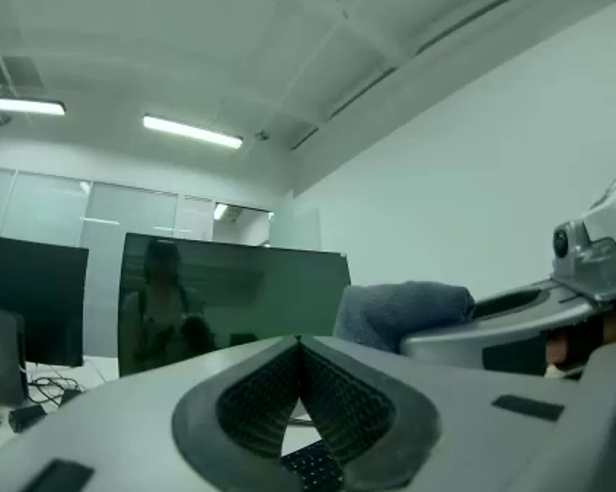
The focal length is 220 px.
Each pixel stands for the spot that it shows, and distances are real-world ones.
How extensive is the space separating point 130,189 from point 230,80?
6.267 ft

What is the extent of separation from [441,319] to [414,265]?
5.727 feet

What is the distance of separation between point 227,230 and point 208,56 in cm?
247.8

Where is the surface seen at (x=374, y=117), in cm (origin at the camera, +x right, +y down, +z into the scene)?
(82.9, -154.2, 235.2)

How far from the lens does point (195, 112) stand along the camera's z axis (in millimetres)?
2681

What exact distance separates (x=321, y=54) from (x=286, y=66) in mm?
443

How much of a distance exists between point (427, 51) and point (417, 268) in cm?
218.3

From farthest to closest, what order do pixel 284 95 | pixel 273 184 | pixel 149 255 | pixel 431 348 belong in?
pixel 273 184
pixel 284 95
pixel 149 255
pixel 431 348

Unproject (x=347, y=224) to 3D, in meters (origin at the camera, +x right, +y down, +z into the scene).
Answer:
(0.428, -0.227, 2.359)

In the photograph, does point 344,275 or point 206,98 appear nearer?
point 344,275

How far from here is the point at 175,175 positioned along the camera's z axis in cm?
263.4

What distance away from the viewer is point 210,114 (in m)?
2.76

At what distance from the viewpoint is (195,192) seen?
2.77m

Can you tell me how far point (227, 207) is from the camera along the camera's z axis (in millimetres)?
3277

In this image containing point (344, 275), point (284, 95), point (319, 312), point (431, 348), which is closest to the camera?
point (431, 348)

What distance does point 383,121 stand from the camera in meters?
2.24

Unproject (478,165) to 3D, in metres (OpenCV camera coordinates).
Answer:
(1.211, -0.545, 1.284)

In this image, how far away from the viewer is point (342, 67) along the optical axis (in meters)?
2.19

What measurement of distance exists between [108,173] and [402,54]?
3793 mm

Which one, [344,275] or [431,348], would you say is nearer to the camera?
[431,348]

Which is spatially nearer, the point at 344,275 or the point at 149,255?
the point at 149,255

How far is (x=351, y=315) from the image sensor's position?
0.14m

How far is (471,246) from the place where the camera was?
1.32 metres
